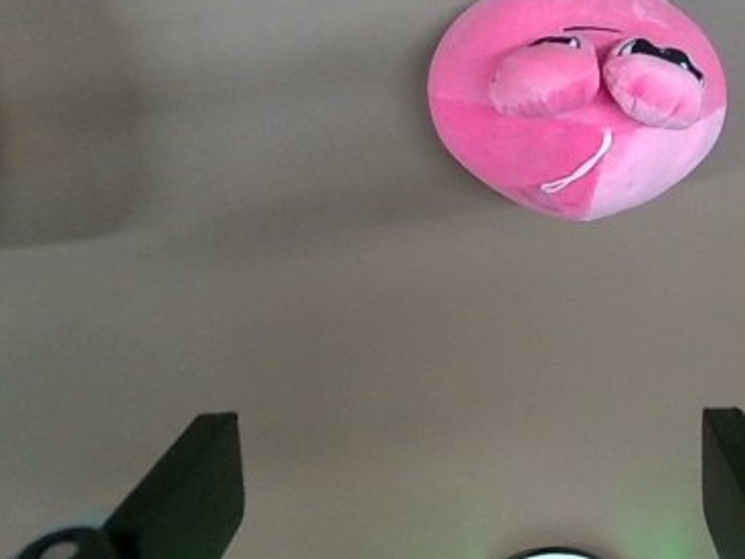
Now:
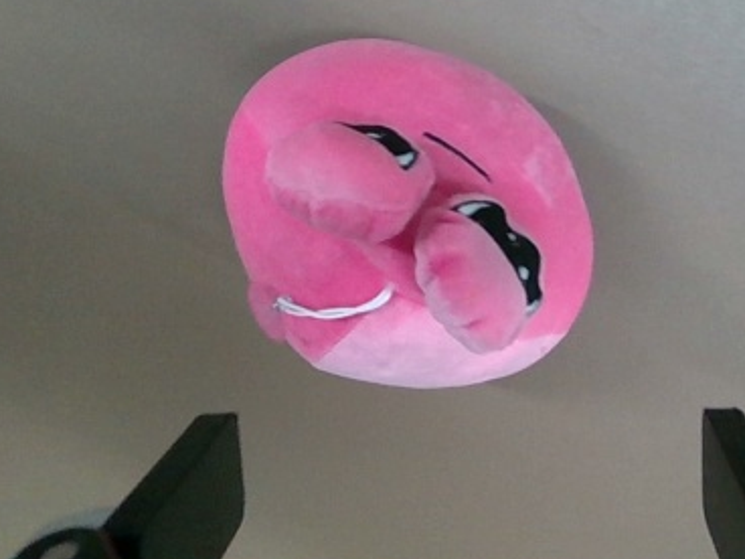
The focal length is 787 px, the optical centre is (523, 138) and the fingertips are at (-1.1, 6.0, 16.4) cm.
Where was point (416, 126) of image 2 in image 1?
[556, 28]
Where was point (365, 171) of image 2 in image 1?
[561, 60]
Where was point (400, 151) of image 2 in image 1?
[567, 41]
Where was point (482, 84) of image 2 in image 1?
out of view
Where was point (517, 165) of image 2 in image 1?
[629, 13]
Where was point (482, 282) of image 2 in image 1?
[666, 81]
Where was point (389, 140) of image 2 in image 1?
[555, 40]
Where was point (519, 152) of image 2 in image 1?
[625, 5]
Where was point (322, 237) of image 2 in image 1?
[548, 128]
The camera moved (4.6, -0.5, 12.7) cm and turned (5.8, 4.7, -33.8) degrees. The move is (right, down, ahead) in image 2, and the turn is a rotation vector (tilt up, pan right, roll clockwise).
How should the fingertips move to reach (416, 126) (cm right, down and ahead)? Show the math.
Match in image 1: (556, 28)
Lens distortion: small
Corrected for the turn = (556, 28) rotated by (-5.8, -4.7, 33.8) degrees = (527, 122)
Disparity in x = 527 − 416 = 111 px
Pixels from centre = 527 − 523 = 4 px
Depth = (focal length × move right − pixels from centre × move ahead) ÷ disparity = (787 × 4.6 − 4 × 12.7) ÷ 111 = (3620.2 − 50.8) ÷ 111 = 3569.4 ÷ 111 = 32.2 cm
Right of the camera = (x − centre x) × depth ÷ focal length = (416 − 523) × 32.2 ÷ 787 = -4.4 cm
Down from the camera = (y − centre y) × depth ÷ focal length = (126 − 138) × 32.2 ÷ 787 = -0.5 cm
Offset = (right, down, depth) − fingertips = (-4.4, -0.5, 32.2) − (-1.1, 6.0, 16.4) = (-3.3, -6.5, 15.8) cm
Between the fingers? no
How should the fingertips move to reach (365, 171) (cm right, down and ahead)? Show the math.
Match in image 1: (561, 60)
Lens distortion: small
Corrected for the turn = (561, 60) rotated by (-5.8, -4.7, 33.8) degrees = (514, 151)
Disparity in x = 514 − 365 = 149 px
Pixels from centre = 514 − 523 = -9 px
Depth = (focal length × move right − pixels from centre × move ahead) ÷ disparity = (787 × 4.6 − (-9) × 12.7) ÷ 149 = (3620.2 − (-114.3)) ÷ 149 = 3734.5 ÷ 149 = 25.1 cm
Right of the camera = (x − centre x) × depth ÷ focal length = (365 − 523) × 25.1 ÷ 787 = -5.0 cm
Down from the camera = (y − centre y) × depth ÷ focal length = (171 − 138) × 25.1 ÷ 787 = 1.1 cm
Offset = (right, down, depth) − fingertips = (-5.0, 1.1, 25.1) − (-1.1, 6.0, 16.4) = (-3.9, -4.9, 8.7) cm
Between the fingers? no
